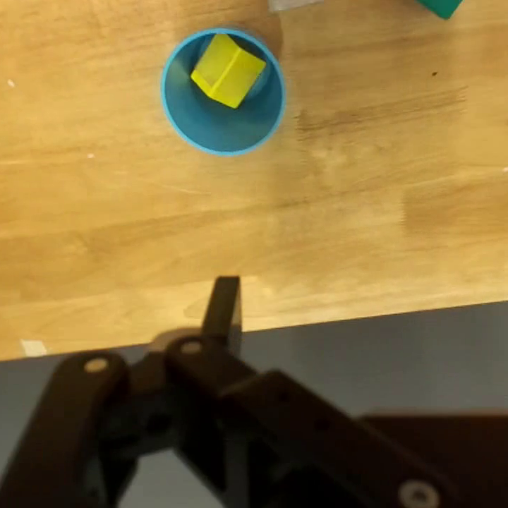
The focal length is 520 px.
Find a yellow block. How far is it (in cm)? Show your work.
Pixel: (228, 68)
Opposite edges: (208, 97), (243, 48)
Span in pixels = √((243 - 208)² + (97 - 48)²) = 60 px
Real span ≈ 4.1 cm
Depth = focal length × real span / span in pixels = 520 × 4.1 / 60 = 35.5 cm
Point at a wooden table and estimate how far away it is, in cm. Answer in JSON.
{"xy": [361, 254], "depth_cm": 47.9}
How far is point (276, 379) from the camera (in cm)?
9.5
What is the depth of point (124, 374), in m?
0.105
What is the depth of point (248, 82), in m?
0.367
